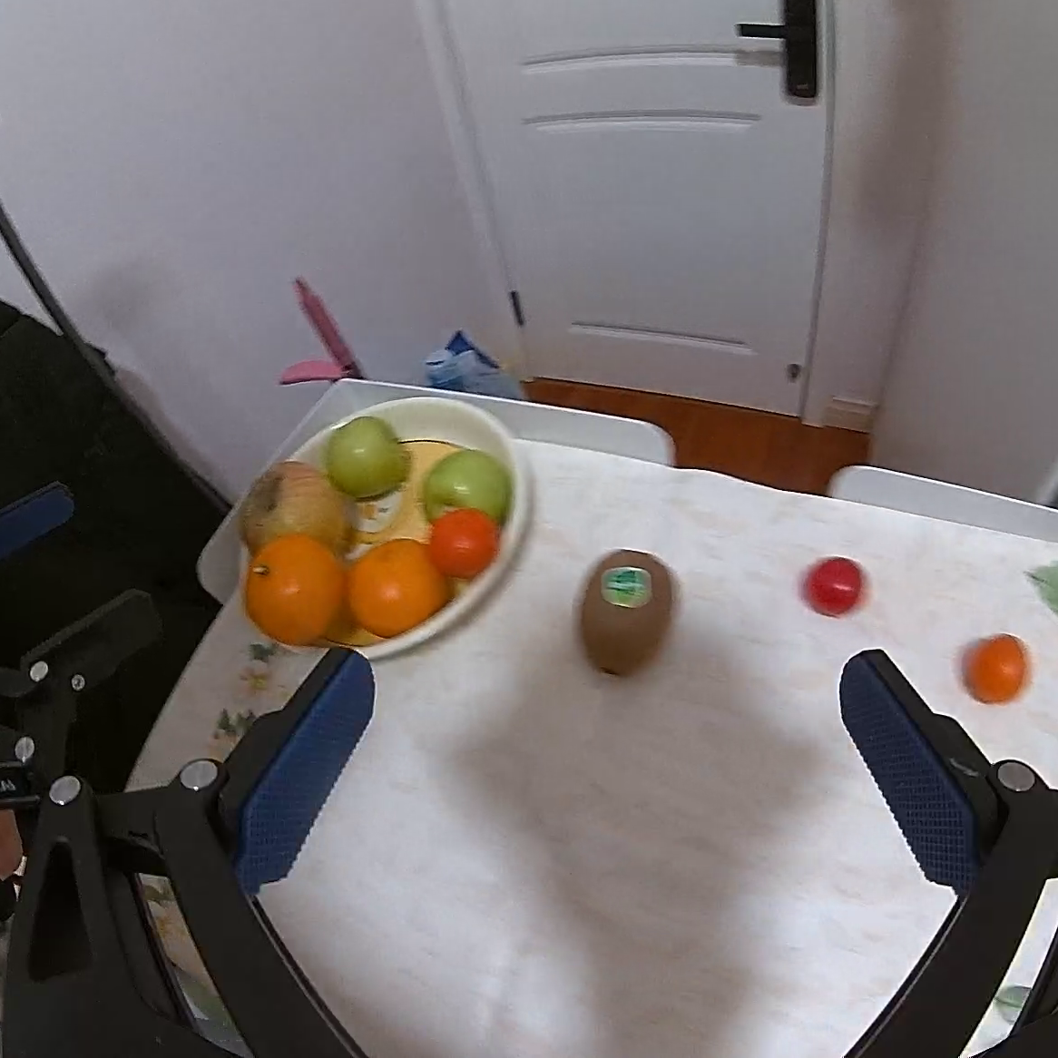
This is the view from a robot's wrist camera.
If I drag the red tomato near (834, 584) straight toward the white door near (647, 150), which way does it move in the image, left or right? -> Left
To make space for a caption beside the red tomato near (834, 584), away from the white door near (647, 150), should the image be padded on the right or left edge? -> Right
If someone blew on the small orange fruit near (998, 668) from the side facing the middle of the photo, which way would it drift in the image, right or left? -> Right
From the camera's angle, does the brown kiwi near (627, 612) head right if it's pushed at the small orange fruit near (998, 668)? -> Yes
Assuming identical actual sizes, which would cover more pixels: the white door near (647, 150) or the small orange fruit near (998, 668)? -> The small orange fruit
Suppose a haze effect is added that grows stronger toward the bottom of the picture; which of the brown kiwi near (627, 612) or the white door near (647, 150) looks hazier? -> The brown kiwi
